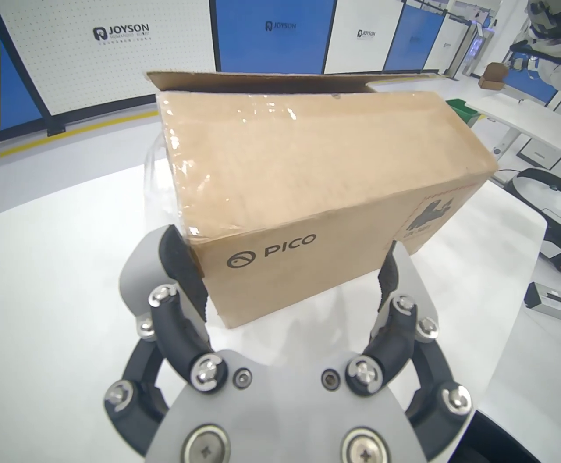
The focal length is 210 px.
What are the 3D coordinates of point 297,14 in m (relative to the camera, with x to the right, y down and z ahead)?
(0.111, -2.289, 2.073)

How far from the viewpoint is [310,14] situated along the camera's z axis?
2.137 metres

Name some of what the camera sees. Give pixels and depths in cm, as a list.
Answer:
- box (306, 166): 14.6 cm

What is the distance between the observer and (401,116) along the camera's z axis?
0.629ft

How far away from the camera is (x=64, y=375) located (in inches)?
7.41

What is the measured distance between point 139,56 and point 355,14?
2.567 metres

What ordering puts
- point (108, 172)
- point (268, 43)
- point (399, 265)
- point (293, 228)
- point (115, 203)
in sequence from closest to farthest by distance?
point (399, 265) → point (293, 228) → point (115, 203) → point (108, 172) → point (268, 43)

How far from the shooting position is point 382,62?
3.233 metres

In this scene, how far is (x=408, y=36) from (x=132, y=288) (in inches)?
191.86

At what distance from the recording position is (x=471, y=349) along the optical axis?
0.779 ft

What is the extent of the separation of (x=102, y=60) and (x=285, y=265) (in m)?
2.368

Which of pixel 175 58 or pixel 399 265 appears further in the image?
pixel 175 58

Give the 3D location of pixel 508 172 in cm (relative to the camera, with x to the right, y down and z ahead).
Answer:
(204.3, -54.4, 177.4)

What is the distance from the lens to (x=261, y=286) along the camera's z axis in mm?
182

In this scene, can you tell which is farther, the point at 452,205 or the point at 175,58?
the point at 175,58

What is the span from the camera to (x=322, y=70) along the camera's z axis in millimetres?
2727

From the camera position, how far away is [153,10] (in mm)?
1448

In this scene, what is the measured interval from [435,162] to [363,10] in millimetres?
3658
